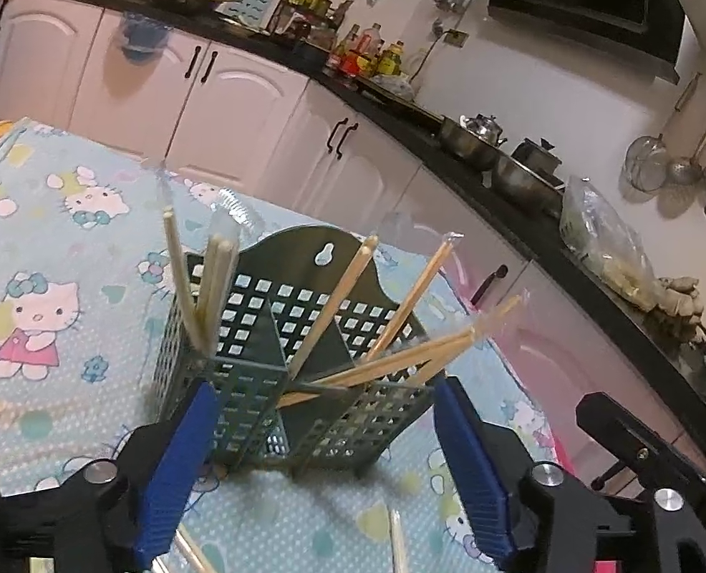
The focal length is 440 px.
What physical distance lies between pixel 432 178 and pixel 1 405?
0.901 m

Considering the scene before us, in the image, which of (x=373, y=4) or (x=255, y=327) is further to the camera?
(x=373, y=4)

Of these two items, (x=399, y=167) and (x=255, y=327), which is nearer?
(x=255, y=327)

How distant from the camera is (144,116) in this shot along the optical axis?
4.584 ft

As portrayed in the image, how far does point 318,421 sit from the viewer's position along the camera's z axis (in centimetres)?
27.8

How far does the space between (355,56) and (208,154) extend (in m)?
0.767

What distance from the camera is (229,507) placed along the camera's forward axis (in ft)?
0.832

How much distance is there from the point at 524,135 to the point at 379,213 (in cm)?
69.9

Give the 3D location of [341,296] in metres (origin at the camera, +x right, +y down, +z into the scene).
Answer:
(-0.005, 0.005, 0.207)

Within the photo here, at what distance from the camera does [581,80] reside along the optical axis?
1.217 meters

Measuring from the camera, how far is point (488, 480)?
7.7cm

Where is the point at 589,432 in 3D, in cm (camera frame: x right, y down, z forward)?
(10.7, 6.5, 17.0)

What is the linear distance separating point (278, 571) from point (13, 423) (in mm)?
191

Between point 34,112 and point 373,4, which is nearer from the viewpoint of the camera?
point 34,112

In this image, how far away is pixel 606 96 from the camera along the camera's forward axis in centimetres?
113.5

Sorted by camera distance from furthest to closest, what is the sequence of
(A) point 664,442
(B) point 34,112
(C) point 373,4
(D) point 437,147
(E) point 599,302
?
(C) point 373,4 > (B) point 34,112 > (D) point 437,147 > (E) point 599,302 > (A) point 664,442

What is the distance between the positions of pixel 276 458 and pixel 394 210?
2.734 feet

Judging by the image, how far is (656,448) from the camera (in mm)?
144

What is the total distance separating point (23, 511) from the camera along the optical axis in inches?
2.23

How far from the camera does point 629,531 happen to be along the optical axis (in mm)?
59

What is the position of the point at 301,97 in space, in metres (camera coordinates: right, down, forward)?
(-0.192, -0.727, 1.584)

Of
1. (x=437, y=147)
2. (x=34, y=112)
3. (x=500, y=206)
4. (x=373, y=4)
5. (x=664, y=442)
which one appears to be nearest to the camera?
(x=664, y=442)

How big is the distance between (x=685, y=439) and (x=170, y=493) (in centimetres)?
62.6
